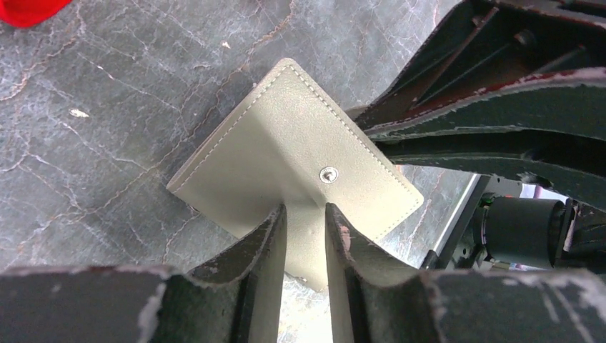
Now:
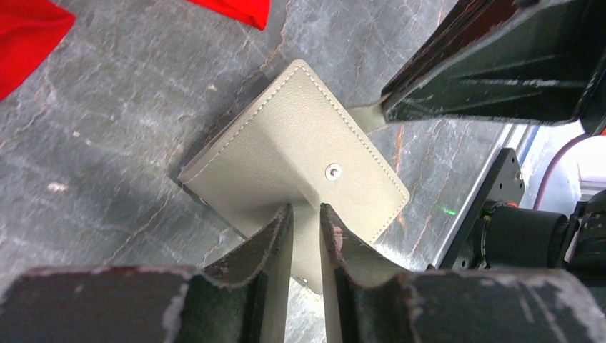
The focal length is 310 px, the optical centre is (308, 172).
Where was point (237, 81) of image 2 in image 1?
[249, 42]
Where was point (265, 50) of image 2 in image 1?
[275, 18]
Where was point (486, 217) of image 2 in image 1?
[485, 207]
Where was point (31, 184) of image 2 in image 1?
[55, 107]
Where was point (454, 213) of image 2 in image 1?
[454, 201]
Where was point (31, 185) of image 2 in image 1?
[55, 108]
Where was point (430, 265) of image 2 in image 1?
[431, 251]
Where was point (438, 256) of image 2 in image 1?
[439, 243]
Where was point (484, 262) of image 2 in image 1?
[484, 251]
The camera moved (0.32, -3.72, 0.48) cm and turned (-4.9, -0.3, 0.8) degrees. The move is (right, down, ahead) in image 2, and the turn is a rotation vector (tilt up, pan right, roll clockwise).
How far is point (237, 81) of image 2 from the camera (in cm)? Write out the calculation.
In image 1: (249, 42)
Lens distortion: small
Without the rotation = (249, 42) rotated by (4.9, 0.3, -0.8) degrees = (246, 11)
Shift in y = 11 - 81 = -70 px
Pixels from centre = 11 - 172 = -161 px
Depth = (focal length · move down - pixels from centre · move ahead) / shift = (310 · (-3.72) - (-161) · 0.48) / (-70) = (-1153.2 - (-77.28)) / (-70) = -1075.92 / (-70) = 15.4 cm
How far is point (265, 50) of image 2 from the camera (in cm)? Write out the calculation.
In image 1: (275, 18)
Lens distortion: small
Without the rotation = (275, 18) rotated by (4.9, 0.3, -0.8) degrees = (273, -16)
Shift in y = -16 - 50 = -66 px
Pixels from centre = -16 - 172 = -188 px
Depth = (focal length · move down - pixels from centre · move ahead) / shift = (310 · (-3.72) - (-188) · 0.48) / (-66) = (-1153.2 - (-90.24)) / (-66) = -1062.96 / (-66) = 16.1 cm
